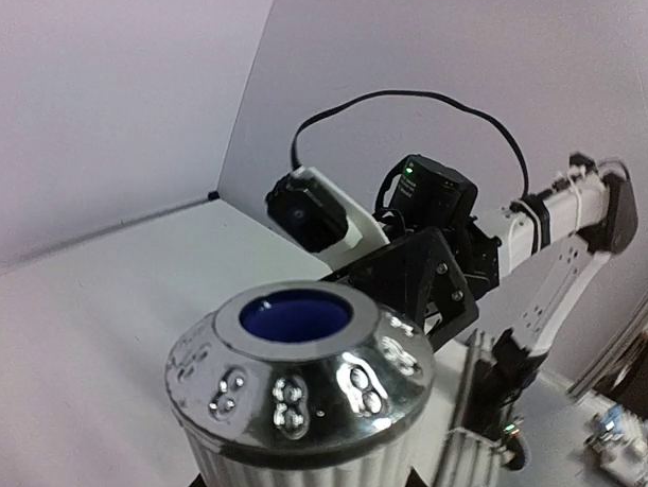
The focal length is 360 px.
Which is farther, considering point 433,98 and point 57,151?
point 433,98

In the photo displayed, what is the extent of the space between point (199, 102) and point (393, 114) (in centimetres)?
42.2

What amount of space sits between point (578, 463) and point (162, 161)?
1058 mm

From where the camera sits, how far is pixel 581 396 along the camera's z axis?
639 millimetres

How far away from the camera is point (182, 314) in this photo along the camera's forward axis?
0.537m

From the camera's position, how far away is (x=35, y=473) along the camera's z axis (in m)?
0.240

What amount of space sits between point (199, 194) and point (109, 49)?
468 millimetres

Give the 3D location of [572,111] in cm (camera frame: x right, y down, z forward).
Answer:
(46.5, -24.1, 53.4)

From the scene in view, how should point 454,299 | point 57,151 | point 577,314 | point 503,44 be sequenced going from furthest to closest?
point 577,314, point 503,44, point 57,151, point 454,299

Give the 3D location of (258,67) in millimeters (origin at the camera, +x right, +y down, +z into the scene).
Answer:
(-159, -432, 805)

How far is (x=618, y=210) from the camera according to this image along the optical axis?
1.132 ft

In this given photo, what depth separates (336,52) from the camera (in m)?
0.709

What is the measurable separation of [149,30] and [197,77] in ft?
0.579

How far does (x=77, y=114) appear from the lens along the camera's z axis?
0.480m

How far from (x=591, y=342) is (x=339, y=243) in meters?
0.731

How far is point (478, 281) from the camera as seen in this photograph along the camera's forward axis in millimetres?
326

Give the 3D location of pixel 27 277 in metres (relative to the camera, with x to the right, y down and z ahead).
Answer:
(-0.481, 0.058, 0.447)

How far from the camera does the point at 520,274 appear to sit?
0.677 meters

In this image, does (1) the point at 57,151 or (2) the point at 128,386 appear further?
(1) the point at 57,151

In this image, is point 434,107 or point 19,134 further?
point 434,107

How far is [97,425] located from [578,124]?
2.889ft

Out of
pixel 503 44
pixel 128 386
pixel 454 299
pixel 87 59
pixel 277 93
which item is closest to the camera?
pixel 454 299

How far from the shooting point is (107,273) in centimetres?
54.2
